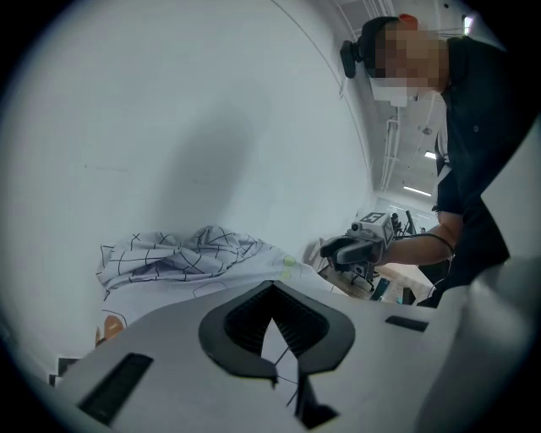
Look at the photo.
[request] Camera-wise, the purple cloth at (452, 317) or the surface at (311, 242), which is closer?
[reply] no purple cloth visible
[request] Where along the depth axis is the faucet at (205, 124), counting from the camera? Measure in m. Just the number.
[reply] not in this picture
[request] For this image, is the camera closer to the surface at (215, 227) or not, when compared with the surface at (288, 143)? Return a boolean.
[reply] true
